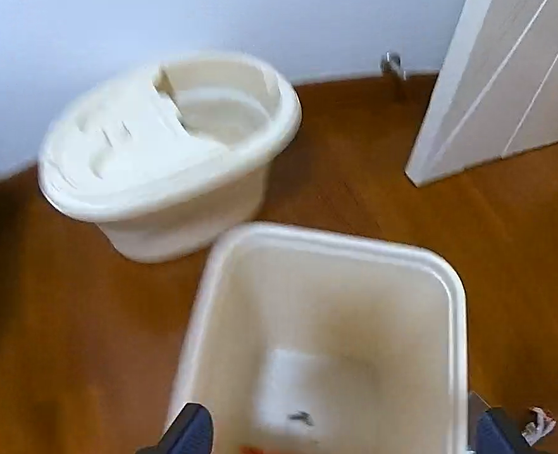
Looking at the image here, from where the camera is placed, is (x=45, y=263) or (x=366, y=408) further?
(x=45, y=263)

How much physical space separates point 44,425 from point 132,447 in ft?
0.520

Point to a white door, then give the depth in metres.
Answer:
(550,24), 0.474 metres

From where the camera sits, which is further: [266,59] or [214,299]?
[266,59]

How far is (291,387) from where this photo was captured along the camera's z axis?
480mm

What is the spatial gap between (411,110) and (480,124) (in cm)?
24.9

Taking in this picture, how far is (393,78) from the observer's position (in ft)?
2.661

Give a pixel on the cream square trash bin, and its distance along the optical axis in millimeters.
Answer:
(442, 283), 309 millimeters

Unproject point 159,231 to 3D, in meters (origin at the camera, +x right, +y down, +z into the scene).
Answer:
(-0.172, 0.001, 0.545)

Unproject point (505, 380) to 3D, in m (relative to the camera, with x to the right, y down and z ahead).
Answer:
(0.343, 0.225, 0.488)

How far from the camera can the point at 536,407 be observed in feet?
1.499

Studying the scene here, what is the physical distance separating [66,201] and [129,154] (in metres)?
0.100

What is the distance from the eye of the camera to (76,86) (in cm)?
59.6

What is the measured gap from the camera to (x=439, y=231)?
65.6 centimetres

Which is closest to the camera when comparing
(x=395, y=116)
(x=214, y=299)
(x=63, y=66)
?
(x=214, y=299)

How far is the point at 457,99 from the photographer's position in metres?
0.559

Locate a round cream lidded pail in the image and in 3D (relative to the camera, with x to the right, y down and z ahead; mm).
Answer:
(170, 163), at (-134, -81, 467)

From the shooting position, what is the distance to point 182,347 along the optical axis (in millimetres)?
527

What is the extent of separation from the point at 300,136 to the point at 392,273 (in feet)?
1.710

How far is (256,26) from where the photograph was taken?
647 millimetres
